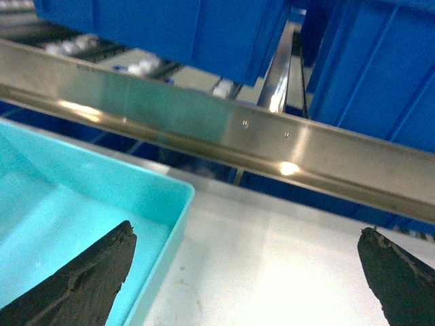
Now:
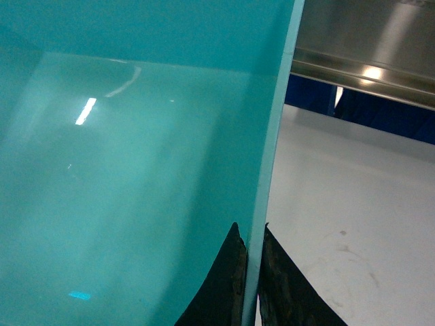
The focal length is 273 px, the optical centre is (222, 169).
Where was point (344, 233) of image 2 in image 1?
[183, 268]
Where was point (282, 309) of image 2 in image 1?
on the gripper
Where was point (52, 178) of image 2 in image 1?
out of view
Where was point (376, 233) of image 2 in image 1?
[210, 267]
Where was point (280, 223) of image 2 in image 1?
hidden
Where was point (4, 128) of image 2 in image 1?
out of view
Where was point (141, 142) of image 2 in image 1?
out of view
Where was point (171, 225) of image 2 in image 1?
out of view
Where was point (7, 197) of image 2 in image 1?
out of view
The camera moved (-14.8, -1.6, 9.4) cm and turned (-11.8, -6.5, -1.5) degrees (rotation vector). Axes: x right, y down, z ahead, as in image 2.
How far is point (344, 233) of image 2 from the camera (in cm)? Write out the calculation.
Same point in image 1: (183, 268)
Lens distortion: small
Corrected for the turn = (183, 268) rotated by (11.8, 6.5, 1.5) degrees = (214, 207)
Disparity in x = 214 - 344 = -130 px
Pixels from centre = 214 - 222 = -8 px
Depth = (focal length · move right - pixels from centre · move ahead) / disparity = (273 · (-14.8) - (-8) · 9.4) / (-130) = (-4040.4 - (-75.2)) / (-130) = -3965.2 / (-130) = 30.5 cm
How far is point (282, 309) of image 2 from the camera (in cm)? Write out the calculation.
Same point in image 1: it moves with the camera, so can't triangulate
Estimated depth ≈ 6.4 cm
